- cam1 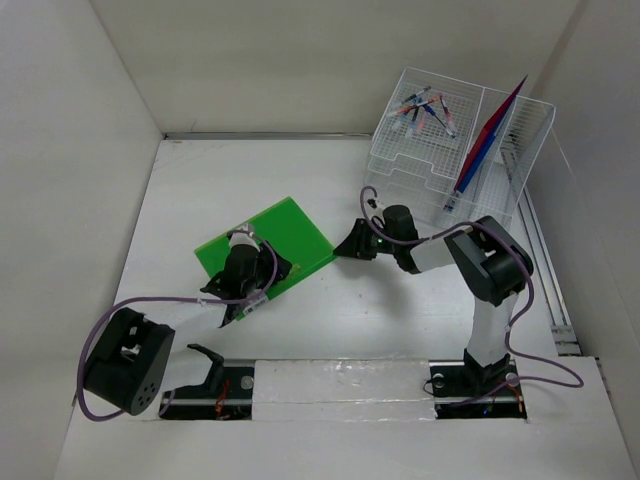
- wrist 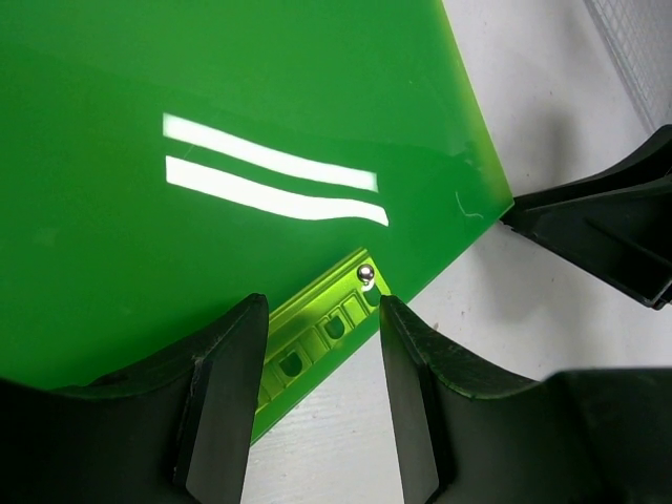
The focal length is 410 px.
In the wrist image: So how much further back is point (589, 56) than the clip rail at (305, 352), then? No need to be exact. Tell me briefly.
Point (589, 56) is 0.14 metres farther back.

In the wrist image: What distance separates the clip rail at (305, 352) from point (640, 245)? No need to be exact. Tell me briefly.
My estimate is 0.18 metres.

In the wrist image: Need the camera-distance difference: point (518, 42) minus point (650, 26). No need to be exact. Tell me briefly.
Approximately -0.11 metres.

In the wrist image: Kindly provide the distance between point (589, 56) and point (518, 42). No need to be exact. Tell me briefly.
I get 0.10 metres.

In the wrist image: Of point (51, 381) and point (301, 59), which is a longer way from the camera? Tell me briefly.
Point (301, 59).

